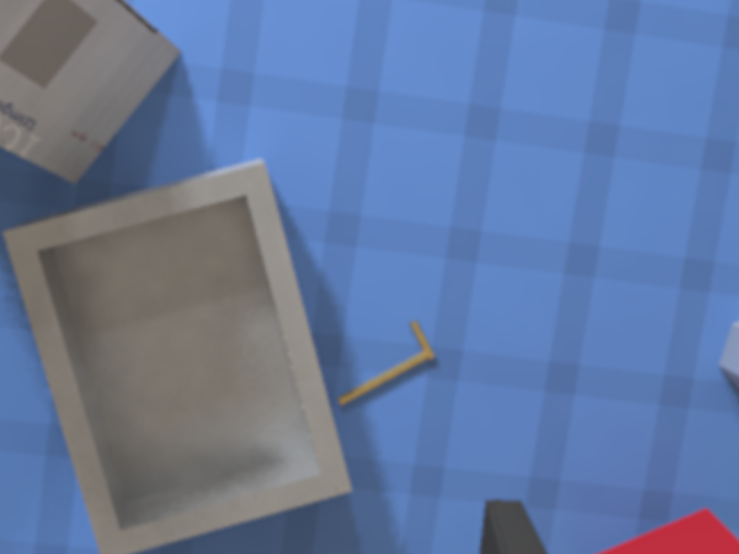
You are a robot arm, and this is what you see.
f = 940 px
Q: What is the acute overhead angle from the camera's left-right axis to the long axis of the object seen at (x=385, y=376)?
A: 27°
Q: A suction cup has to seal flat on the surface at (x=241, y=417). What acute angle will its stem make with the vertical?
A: 0°
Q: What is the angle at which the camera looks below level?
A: 77°
